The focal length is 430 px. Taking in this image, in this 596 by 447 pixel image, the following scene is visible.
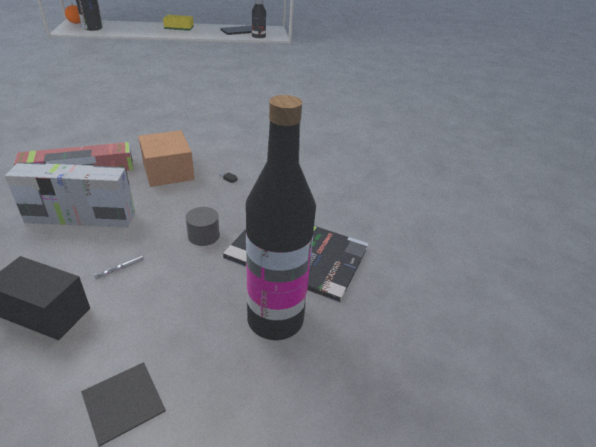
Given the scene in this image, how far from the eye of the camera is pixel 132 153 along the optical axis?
889mm

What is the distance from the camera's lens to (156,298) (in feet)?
1.934

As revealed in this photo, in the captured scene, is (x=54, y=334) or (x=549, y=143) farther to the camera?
(x=549, y=143)

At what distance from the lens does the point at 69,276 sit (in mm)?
532

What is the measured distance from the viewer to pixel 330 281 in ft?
2.041

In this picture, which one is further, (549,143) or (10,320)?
(549,143)

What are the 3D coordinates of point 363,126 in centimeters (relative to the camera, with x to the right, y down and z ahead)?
(16.1, -24.0, 106.2)

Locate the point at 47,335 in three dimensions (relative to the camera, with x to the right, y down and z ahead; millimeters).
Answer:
(-309, 138, 530)

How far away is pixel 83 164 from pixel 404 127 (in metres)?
0.728

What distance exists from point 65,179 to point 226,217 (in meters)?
0.252

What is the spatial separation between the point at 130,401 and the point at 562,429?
1.568 ft

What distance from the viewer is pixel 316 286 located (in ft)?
2.009

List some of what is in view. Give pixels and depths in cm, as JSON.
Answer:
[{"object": "block", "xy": [41, 297], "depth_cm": 50.2}, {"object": "tile", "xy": [122, 403], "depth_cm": 46.7}, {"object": "box", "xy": [166, 158], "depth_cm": 77.6}]

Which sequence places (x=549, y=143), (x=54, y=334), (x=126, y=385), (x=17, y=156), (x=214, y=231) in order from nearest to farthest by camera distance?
(x=126, y=385) → (x=54, y=334) → (x=214, y=231) → (x=17, y=156) → (x=549, y=143)

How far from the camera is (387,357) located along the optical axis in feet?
1.763

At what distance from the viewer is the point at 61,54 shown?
4.382 feet

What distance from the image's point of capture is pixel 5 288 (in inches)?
20.05

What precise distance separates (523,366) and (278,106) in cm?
44.2
